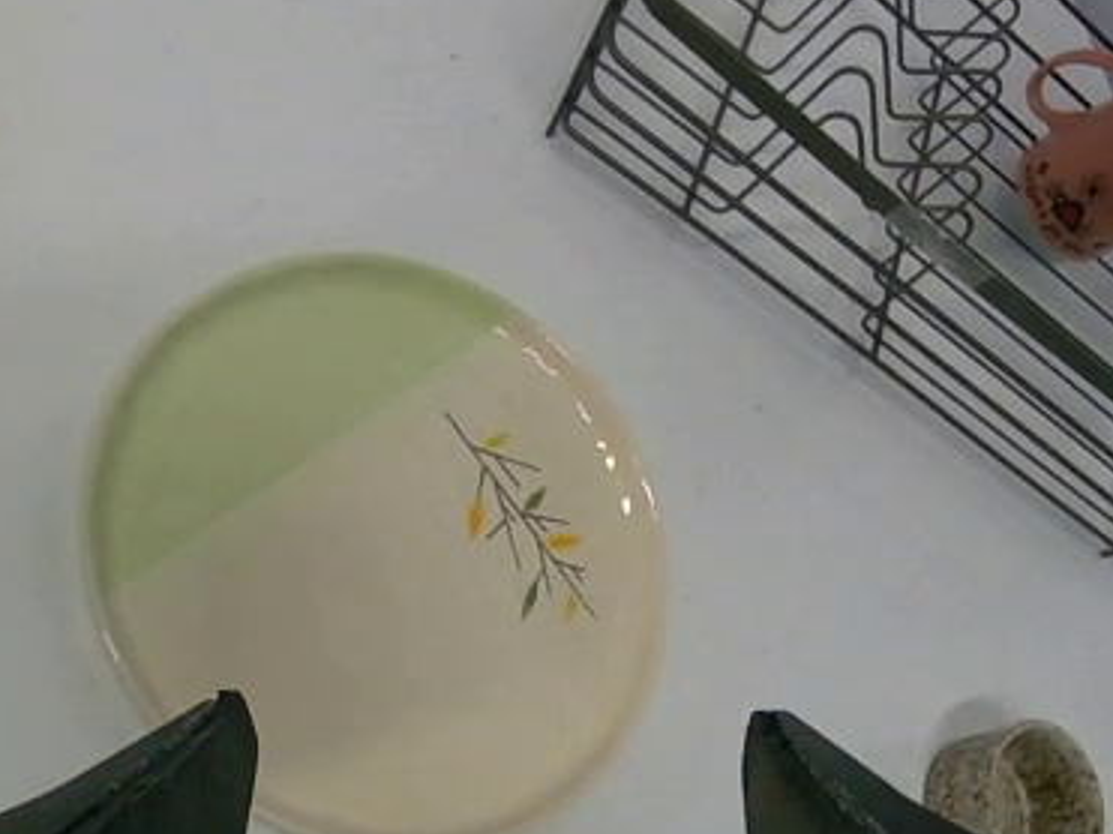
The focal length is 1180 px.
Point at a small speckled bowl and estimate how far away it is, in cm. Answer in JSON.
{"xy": [1015, 784], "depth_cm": 52.5}
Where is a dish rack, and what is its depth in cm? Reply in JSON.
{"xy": [817, 49], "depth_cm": 58.7}
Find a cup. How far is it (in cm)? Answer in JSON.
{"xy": [1102, 178], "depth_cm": 57.0}
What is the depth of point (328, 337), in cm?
40.8
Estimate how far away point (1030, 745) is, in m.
0.51
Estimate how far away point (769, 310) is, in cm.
52.8
